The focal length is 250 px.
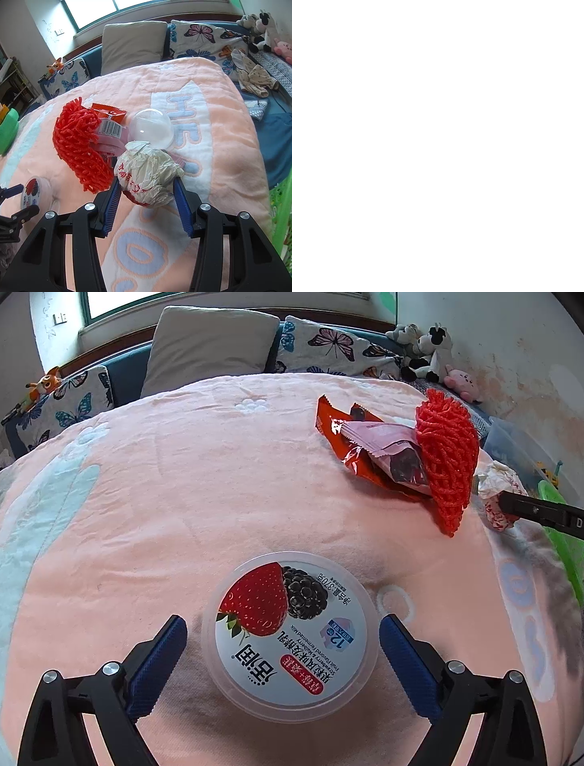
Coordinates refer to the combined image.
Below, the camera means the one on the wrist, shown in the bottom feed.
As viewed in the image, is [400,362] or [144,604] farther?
[400,362]

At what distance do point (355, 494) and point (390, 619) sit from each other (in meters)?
0.112

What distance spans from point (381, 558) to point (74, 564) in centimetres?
23.3

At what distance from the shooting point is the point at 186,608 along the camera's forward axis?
128mm

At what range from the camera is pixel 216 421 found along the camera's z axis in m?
0.255

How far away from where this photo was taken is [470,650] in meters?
0.117

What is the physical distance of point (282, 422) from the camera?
256 mm

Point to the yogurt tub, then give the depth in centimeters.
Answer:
[291,637], 10.6 centimeters

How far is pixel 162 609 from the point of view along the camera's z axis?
12.6cm

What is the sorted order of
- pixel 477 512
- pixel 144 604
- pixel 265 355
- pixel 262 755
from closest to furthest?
pixel 262 755 < pixel 144 604 < pixel 477 512 < pixel 265 355

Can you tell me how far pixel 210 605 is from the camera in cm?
11.3

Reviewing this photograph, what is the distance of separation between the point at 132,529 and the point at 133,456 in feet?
0.351

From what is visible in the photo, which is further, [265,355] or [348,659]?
[265,355]

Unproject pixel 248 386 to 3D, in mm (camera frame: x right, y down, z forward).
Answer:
(-62, -219, 328)

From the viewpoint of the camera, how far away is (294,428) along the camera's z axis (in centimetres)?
24.9

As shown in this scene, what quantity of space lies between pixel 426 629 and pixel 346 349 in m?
1.129

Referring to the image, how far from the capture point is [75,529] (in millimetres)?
159

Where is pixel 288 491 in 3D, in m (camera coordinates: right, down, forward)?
(-0.003, -0.028, 0.187)
